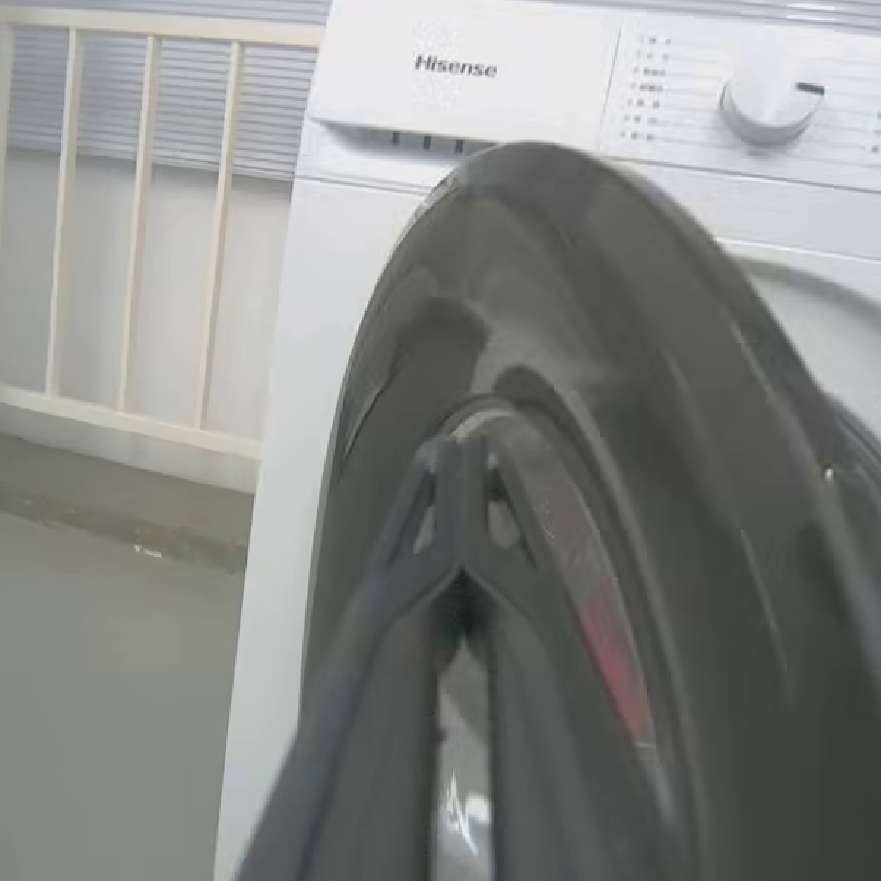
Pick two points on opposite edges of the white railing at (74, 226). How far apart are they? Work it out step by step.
Physical size ≈ 73.8 cm
Edge pixels: (61, 416), (90, 11)
Apparent size = √((90 − 61)² + (416 − 11)²) = 406 px
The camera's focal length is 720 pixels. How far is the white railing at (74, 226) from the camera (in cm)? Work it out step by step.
Depth = focal length × physical size ÷ apparent size = 720 × 73.8 ÷ 406 = 130.9 cm
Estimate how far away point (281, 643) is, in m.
0.519
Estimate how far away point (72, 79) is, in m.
1.277
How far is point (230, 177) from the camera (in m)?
1.259
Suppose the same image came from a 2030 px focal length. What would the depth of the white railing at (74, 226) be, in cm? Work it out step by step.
Depth = focal length × physical size ÷ apparent size = 2030 × 73.8 ÷ 406 = 369.0 cm
